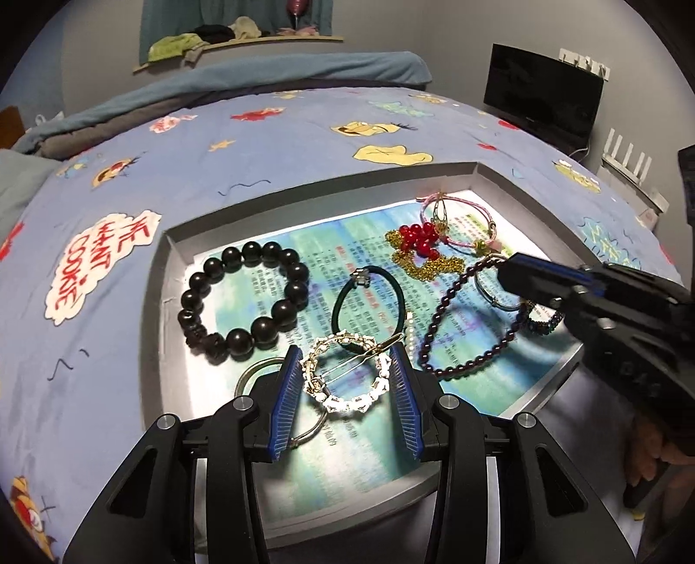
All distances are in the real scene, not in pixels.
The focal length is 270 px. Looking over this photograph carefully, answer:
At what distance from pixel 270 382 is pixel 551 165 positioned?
62.1cm

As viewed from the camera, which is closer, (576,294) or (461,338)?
(576,294)

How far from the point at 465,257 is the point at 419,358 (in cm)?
9.6

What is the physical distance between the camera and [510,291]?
0.12m

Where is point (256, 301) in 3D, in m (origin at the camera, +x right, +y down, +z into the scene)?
(-0.054, 0.009, 0.155)

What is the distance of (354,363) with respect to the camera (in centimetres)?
13.1

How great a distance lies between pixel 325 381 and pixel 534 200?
0.751 feet

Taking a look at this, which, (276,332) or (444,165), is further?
(444,165)

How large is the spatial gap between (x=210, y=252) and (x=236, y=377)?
101 mm

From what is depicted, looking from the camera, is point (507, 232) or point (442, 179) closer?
point (507, 232)

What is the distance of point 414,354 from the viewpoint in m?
0.14

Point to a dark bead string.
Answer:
(467, 321)

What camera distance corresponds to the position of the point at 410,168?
21.1cm

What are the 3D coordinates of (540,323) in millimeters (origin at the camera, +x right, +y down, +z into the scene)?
(126, 24, 140)

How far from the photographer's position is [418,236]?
191 millimetres

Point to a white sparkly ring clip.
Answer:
(345,375)

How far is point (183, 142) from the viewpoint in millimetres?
385

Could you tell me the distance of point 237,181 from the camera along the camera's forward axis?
25.8cm

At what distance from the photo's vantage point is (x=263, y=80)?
2.343 ft
